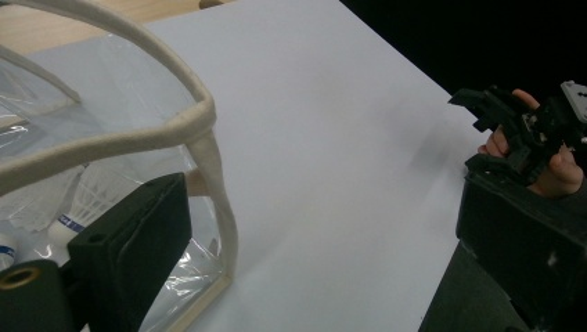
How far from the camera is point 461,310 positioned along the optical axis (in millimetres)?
379

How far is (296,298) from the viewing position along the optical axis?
0.291 m

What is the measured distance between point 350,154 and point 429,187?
5.09 inches

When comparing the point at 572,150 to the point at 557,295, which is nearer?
the point at 557,295

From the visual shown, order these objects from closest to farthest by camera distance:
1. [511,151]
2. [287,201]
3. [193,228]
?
[193,228]
[287,201]
[511,151]

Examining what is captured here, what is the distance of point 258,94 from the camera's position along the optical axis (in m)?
0.407

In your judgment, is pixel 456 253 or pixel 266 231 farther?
pixel 456 253

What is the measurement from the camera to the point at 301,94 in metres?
0.436

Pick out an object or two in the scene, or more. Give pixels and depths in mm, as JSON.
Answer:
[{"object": "shuttlecock", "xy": [83, 201], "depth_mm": 237}]

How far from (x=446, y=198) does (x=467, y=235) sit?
390 mm

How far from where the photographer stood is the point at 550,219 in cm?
6.5

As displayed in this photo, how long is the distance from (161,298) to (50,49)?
0.298m

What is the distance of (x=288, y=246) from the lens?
1.031ft

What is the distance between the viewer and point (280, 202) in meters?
0.337

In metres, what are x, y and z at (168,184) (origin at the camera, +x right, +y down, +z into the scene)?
(-0.035, 0.005, 0.084)

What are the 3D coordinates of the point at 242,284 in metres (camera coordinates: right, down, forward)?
(-0.048, 0.111, 0.280)

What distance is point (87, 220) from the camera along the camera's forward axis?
0.236 metres

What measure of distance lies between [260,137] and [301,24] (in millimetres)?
267
